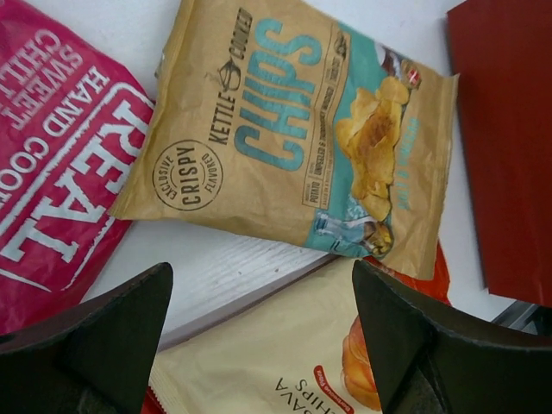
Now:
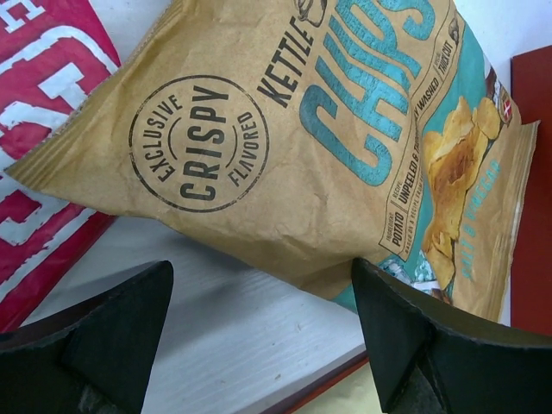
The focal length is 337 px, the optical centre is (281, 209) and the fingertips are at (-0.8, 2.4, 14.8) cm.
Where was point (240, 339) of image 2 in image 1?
[248, 247]
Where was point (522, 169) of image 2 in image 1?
[449, 114]
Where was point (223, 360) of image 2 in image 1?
[239, 260]
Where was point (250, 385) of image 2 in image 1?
[259, 275]
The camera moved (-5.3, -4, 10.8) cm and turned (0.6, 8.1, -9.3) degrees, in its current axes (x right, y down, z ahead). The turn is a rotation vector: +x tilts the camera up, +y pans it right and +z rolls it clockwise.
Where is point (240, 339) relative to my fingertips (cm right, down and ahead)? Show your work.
In image 1: (248, 247)
Lens distortion: small
Without the rotation = (248, 247) rotated by (-0.6, -8.1, 9.3) degrees = (193, 242)
Parallax in y = 242 - 339 = -97 px
Pixels from centre = 242 - 209 = 33 px
Depth = (focal length * move down - pixels from centre * move ahead) / parallax = (337 * (-4) - 33 * 10.8) / (-97) = (-1348 - 356.4) / (-97) = -1704.4 / (-97) = 17.6 cm
Right of the camera = (x - centre x) * depth / focal length = (240 - 281) * 17.6 / 337 = -2.1 cm
Down from the camera = (y - centre y) * depth / focal length = (339 - 209) * 17.6 / 337 = 6.8 cm
Offset = (right, down, depth) - fingertips = (-2.1, 6.8, 17.6) - (-0.8, 2.4, 14.8) = (-1.3, 4.4, 2.8) cm
Between the fingers? no
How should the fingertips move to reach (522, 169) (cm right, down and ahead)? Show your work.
In image 1: (449, 114)
Lens distortion: small
Without the rotation = (449, 114) rotated by (-0.6, -8.1, 9.3) degrees = (405, 146)
Parallax in x = 405 - 522 = -117 px
Pixels from centre = 405 - 281 = 124 px
Depth = (focal length * move right - pixels from centre * move ahead) / parallax = (337 * (-5.3) - 124 * 10.8) / (-117) = (-1786.1 - 1339.2) / (-117) = -3125.3 / (-117) = 26.7 cm
Right of the camera ~ 19.3 cm
Down from the camera ~ -3.3 cm
Offset = (right, down, depth) - fingertips = (19.3, -3.3, 26.7) - (-0.8, 2.4, 14.8) = (20.1, -5.7, 11.9) cm
Between the fingers? no
